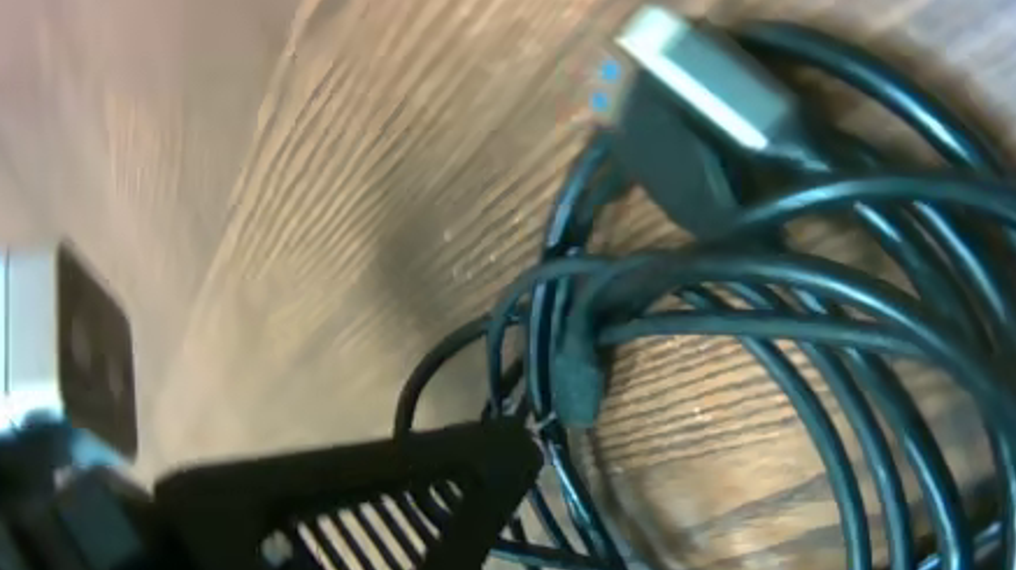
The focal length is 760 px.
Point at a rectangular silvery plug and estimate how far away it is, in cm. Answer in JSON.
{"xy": [693, 87], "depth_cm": 11.2}
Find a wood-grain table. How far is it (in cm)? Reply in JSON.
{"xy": [396, 168], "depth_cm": 21.9}
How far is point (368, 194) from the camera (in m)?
0.237
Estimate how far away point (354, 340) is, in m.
0.292
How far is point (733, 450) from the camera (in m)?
0.162
